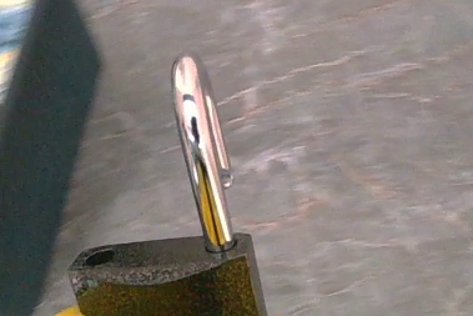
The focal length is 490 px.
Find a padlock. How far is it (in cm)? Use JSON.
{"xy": [181, 304], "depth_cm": 8.0}
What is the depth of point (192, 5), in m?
0.224
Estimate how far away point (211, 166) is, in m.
0.084
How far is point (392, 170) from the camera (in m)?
0.201
